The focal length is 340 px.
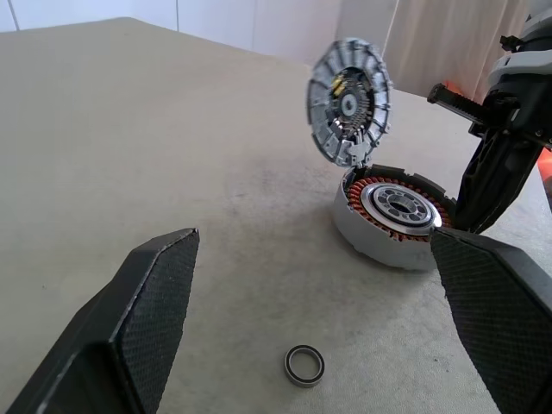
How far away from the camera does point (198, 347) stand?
0.557 ft

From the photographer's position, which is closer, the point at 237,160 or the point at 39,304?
the point at 39,304

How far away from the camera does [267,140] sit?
0.372m

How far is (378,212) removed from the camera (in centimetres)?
23.8

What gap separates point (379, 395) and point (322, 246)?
0.342 ft

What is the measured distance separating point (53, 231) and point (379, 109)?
239 millimetres

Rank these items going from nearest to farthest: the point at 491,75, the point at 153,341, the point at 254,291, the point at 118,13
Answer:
the point at 153,341 < the point at 254,291 < the point at 491,75 < the point at 118,13

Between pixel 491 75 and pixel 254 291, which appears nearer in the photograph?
pixel 254 291

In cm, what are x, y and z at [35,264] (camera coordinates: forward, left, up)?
(19.7, 14.2, -3.3)

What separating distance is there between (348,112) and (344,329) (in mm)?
142

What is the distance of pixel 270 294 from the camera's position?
0.203 meters

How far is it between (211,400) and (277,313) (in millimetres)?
58

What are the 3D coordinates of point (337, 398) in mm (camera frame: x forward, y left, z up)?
(158, -28, -89)

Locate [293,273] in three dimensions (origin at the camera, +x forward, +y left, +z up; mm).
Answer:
(218, -11, -42)

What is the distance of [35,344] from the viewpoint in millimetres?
160

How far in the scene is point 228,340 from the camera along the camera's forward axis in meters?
0.175

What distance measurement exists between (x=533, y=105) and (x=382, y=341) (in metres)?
0.164

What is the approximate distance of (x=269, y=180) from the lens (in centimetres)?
30.5

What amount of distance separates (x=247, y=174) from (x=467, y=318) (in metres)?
0.244

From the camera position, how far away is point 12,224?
8.68 inches

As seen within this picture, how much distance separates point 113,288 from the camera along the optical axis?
0.217ft

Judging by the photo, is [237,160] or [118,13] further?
[118,13]

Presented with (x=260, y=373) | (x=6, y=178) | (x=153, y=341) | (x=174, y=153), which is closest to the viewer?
(x=153, y=341)
